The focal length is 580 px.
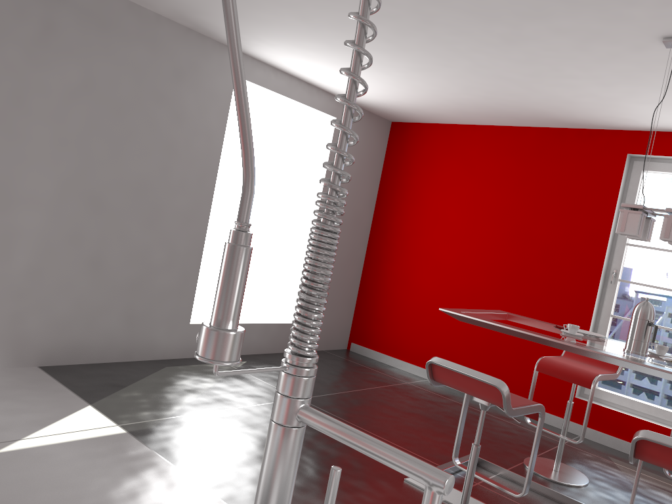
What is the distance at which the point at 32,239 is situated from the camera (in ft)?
12.6

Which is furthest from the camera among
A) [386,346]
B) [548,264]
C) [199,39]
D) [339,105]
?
[386,346]

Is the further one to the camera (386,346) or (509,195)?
(386,346)

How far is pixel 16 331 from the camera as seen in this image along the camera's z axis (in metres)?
3.85

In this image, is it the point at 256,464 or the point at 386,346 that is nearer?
the point at 256,464

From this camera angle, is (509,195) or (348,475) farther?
(509,195)

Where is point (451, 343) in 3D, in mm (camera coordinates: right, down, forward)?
(1139, 906, 5757)

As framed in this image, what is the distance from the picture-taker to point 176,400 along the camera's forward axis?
12.7ft

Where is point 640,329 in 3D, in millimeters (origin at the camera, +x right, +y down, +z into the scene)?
(1514, 386, 2890)

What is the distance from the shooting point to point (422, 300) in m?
6.01

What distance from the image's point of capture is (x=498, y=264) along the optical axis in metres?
5.51

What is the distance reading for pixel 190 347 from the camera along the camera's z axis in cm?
495

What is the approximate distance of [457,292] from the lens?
5769 millimetres

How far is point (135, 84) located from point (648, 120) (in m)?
3.86

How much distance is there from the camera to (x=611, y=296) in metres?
4.95

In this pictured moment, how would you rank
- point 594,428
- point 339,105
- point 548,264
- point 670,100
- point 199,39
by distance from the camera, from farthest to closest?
1. point 339,105
2. point 548,264
3. point 594,428
4. point 199,39
5. point 670,100

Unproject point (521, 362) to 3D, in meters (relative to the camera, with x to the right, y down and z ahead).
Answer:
(1.68, 1.00, 5.29)

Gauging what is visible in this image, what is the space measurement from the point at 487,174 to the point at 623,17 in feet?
9.42

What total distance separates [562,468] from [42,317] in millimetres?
3697

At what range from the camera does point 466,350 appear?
565 cm

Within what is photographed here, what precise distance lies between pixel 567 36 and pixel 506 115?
2034 millimetres

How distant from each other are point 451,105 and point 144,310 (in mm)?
3169

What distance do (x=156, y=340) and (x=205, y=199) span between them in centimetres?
121
